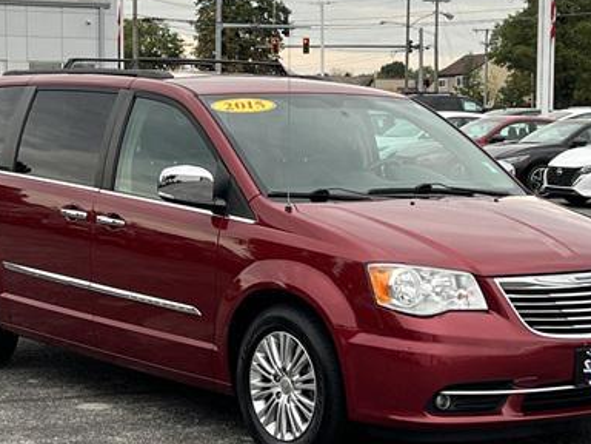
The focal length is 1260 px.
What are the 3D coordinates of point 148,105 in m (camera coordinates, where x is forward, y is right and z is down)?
(6.65, -0.77, -0.61)

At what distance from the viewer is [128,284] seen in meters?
6.36

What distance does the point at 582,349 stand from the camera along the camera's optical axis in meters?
5.26

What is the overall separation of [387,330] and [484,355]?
41 centimetres

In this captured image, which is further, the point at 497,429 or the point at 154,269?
the point at 154,269

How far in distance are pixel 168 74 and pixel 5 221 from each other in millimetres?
1367

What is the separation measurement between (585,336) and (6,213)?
354 centimetres

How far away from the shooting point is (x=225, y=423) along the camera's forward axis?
20.7ft

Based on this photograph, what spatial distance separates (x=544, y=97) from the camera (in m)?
37.6

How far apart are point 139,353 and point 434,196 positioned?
1676 mm

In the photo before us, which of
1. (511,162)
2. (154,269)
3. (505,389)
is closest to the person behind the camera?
(505,389)

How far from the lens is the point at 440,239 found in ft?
17.8

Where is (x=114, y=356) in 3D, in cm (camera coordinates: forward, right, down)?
(654, -93, 70)

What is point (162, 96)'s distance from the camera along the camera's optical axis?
21.6ft

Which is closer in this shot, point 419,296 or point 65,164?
point 419,296

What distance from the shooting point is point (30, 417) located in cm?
645

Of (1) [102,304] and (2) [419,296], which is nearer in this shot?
(2) [419,296]

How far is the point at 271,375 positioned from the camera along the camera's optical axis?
5.63 meters

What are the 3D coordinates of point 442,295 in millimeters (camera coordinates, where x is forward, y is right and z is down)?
(5200, 606, 301)

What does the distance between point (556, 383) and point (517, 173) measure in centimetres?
1765

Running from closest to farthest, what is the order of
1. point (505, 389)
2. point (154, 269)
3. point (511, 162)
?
point (505, 389), point (154, 269), point (511, 162)

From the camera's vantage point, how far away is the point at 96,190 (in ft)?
21.9

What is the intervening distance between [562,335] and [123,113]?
2.72 metres
